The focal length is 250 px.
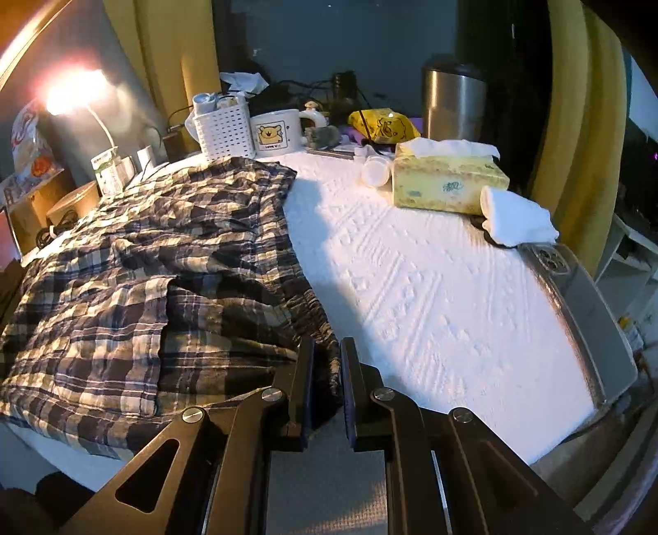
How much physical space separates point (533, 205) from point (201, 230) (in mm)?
342

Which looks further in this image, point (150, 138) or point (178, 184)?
point (150, 138)

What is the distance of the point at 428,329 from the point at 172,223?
0.261 metres

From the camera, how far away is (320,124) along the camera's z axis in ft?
1.375

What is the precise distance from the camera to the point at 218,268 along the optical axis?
0.172 metres

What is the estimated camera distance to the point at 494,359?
12.4 cm

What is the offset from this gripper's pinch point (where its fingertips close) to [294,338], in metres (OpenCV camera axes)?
(-0.020, -0.003, 0.013)

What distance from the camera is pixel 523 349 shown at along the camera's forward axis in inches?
4.91

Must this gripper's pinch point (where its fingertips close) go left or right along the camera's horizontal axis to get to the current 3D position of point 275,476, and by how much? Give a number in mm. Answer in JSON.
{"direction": "left", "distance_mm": 25}

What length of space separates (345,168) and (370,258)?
20.5cm

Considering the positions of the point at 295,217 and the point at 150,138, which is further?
the point at 150,138

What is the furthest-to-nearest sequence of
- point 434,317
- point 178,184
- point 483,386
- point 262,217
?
point 178,184 → point 262,217 → point 434,317 → point 483,386

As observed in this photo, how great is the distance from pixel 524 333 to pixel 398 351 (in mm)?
95

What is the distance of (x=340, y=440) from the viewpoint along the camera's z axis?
0.338 ft

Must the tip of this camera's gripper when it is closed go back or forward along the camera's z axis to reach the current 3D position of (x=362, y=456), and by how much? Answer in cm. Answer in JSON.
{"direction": "back", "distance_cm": 3.2}

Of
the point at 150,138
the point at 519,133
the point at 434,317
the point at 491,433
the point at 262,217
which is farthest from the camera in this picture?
the point at 519,133

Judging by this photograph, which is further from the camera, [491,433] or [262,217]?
[262,217]

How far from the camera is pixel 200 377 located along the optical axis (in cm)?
11.7

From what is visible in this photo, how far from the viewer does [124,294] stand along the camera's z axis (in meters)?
0.150

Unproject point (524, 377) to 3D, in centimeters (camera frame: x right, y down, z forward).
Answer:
(12.1, 5.9, 11.2)

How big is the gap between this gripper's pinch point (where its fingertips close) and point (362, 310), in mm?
40

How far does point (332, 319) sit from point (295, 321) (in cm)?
2.3

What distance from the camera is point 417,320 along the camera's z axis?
151 millimetres

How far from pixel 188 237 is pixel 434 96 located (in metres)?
0.327

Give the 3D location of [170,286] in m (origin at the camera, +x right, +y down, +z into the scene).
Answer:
(-0.110, 0.004, 0.153)

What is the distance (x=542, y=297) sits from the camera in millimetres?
149

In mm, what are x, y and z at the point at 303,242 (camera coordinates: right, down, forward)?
(-20, -33, 213)
